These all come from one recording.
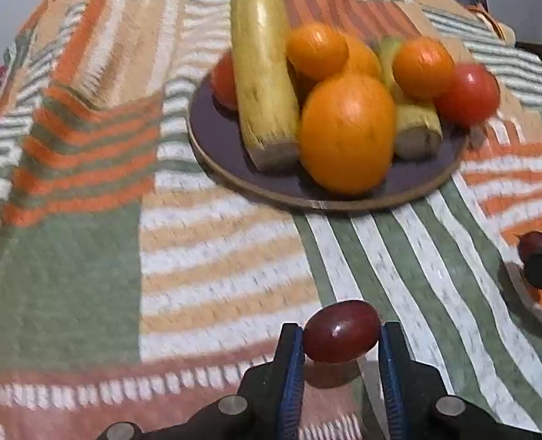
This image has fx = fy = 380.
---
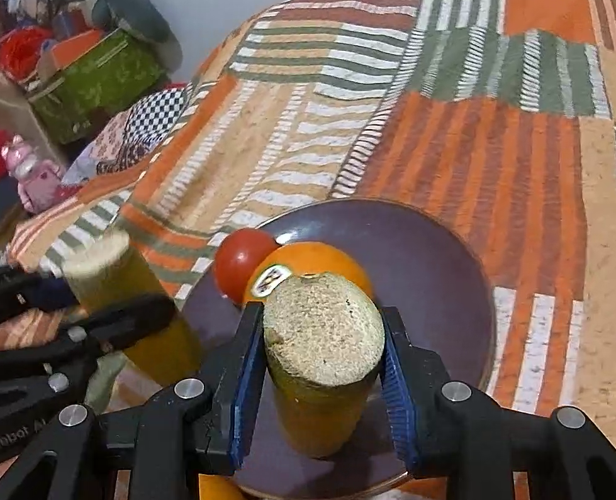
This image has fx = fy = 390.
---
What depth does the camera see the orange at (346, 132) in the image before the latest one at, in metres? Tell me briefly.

Depth: 0.166 m.

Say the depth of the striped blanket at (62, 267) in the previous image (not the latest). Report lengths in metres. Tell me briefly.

It's 0.182 m away.

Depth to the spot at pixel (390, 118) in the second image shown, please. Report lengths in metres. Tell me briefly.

0.310 m from the camera.

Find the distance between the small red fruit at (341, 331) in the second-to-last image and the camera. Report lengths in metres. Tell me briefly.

Close to 0.109 m.

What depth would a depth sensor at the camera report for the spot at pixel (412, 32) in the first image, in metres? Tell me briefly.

Estimated at 0.354 m.

